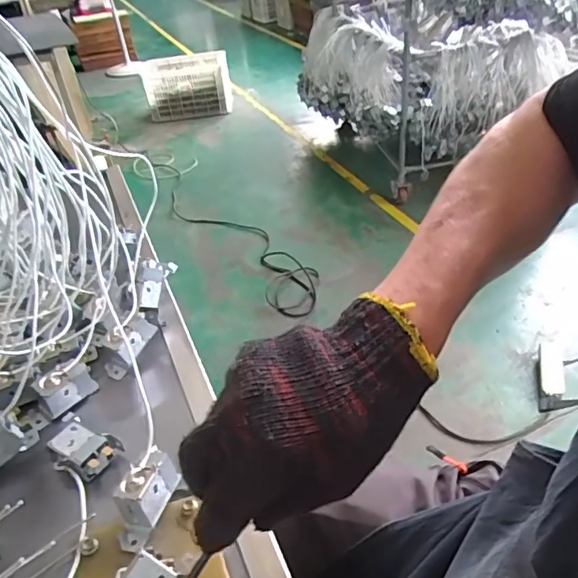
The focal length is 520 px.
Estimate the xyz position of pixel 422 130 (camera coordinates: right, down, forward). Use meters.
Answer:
(0.488, -0.580, 1.910)

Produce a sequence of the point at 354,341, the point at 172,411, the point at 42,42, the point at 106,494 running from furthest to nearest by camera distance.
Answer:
the point at 42,42, the point at 172,411, the point at 106,494, the point at 354,341

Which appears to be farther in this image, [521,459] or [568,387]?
[568,387]

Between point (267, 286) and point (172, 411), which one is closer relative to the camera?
point (172, 411)

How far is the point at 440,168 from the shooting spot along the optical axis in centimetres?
205.9

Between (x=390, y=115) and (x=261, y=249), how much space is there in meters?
0.678

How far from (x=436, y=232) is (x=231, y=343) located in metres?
1.479

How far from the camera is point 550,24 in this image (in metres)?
1.670

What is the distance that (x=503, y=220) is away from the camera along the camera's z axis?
32.0 centimetres

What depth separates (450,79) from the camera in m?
1.819

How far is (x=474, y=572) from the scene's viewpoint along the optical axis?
1.206ft

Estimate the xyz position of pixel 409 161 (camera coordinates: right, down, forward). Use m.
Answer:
(0.465, -0.490, 2.011)

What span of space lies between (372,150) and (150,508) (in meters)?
2.332

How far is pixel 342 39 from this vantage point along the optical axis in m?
2.057

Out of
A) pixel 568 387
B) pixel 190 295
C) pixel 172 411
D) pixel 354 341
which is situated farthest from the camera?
pixel 190 295

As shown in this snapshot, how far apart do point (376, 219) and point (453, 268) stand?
1.779 meters

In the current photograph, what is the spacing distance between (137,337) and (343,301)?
1236mm

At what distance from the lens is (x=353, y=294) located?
5.861 ft

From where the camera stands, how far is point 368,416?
10.07 inches

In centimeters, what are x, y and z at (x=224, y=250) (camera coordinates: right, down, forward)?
(-24.4, -14.5, 198.9)

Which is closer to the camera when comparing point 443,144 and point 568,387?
point 568,387

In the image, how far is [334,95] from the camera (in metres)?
2.164

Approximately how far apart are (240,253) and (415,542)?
1.591m
